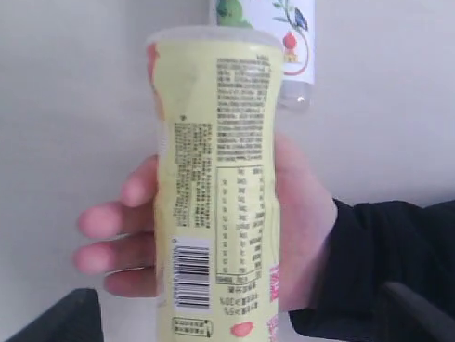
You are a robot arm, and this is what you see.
(1) how far from the label at pixel column 277, row 10 are the gripper tips right now
Roughly is fine.
Solution: Roughly 20 cm
